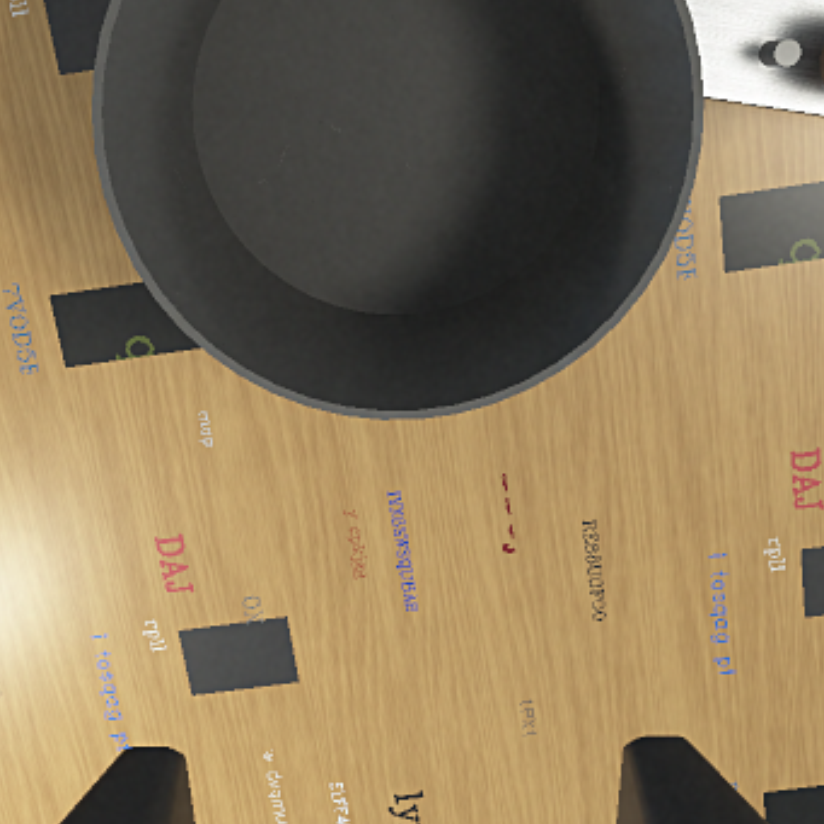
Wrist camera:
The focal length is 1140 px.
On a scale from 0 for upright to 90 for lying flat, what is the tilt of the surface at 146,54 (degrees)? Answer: 4
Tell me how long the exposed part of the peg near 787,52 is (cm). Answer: 2
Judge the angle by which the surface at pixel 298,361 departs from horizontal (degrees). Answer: 87
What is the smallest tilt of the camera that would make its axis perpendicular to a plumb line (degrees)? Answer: 73
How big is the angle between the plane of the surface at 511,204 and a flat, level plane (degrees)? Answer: 0
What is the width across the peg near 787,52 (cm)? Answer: 1
